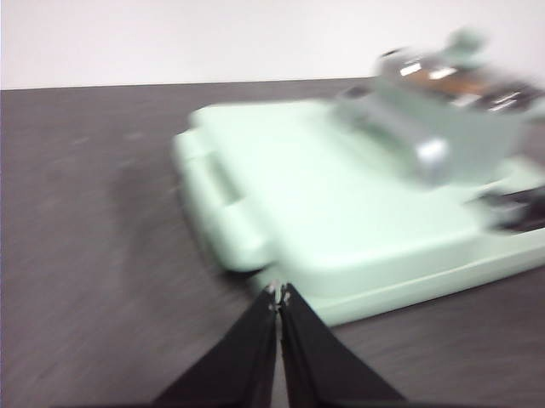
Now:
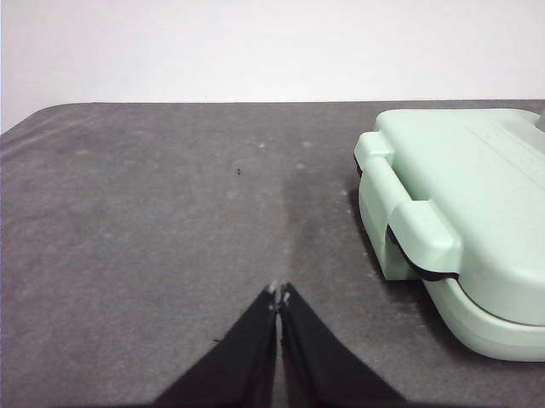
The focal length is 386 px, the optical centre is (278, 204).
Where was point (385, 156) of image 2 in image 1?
[200, 159]
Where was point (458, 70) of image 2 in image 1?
[275, 51]
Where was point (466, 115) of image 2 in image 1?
[274, 109]
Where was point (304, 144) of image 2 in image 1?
[127, 136]
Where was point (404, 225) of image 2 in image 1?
[220, 231]
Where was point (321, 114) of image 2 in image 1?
[147, 99]
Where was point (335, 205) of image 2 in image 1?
[165, 204]
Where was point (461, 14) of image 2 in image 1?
out of view
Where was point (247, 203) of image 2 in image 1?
[68, 214]
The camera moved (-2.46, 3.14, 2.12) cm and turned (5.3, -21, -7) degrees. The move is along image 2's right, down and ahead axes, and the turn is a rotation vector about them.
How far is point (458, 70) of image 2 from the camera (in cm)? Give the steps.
Same point in image 1: (275, 51)
Lens distortion: small
Without the rotation = (275, 51) rotated by (-5.3, 21, 7) degrees = (438, 91)
Disparity in y = 91 - 70 = 21 px
Pixels from centre = 91 - 204 = -113 px
Depth = (focal length * move down - pixels from centre * move ahead) / disparity = (386 * 3.14 - (-113) * 2.12) / 21 = (1212.04 - (-239.56)) / 21 = 1451.6 / 21 = 69.1 cm
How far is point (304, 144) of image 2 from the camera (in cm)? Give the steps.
Same point in image 1: (127, 136)
Lens distortion: small
Without the rotation = (127, 136) rotated by (-5.3, 21, 7) degrees = (283, 168)
Disparity in y = 168 - 144 = 24 px
Pixels from centre = 168 - 204 = -36 px
Depth = (focal length * move down - pixels from centre * move ahead) / disparity = (386 * 3.14 - (-36) * 2.12) / 24 = (1212.04 - (-76.32)) / 24 = 1288.36 / 24 = 53.7 cm
